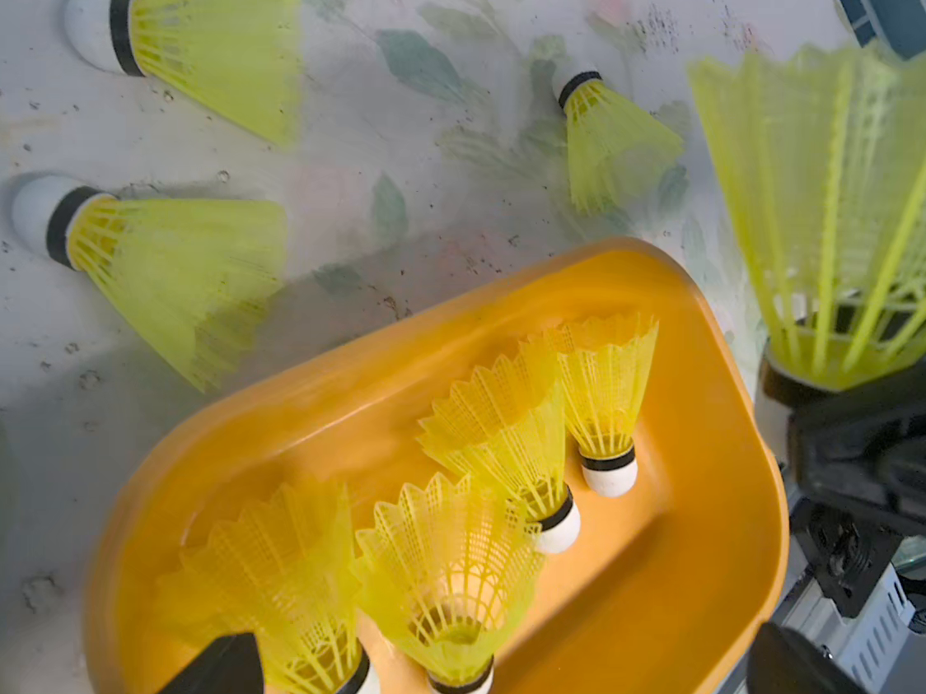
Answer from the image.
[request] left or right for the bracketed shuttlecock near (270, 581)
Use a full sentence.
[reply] The side of the gripper that the bracketed shuttlecock near (270, 581) is on is the left.
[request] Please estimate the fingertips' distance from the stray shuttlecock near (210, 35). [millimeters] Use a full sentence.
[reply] Measured from the fingertips, the stray shuttlecock near (210, 35) is 207 mm away.
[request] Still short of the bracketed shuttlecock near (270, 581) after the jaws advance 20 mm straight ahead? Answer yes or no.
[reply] yes
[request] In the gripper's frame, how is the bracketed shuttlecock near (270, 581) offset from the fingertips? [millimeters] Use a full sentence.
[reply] The fingertips will meet the bracketed shuttlecock near (270, 581) after a gripper-frame move of 71 mm to the left, 54 mm down and 55 mm forward.
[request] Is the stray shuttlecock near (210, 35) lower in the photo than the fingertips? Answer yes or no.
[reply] No.
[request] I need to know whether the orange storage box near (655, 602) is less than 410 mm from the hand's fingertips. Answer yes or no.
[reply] yes
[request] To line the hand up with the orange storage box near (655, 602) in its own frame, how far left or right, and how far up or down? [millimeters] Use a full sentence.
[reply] The in-plane displacement from the gripper axis to the orange storage box near (655, 602) amounts to 70 mm to the right and 136 mm down.
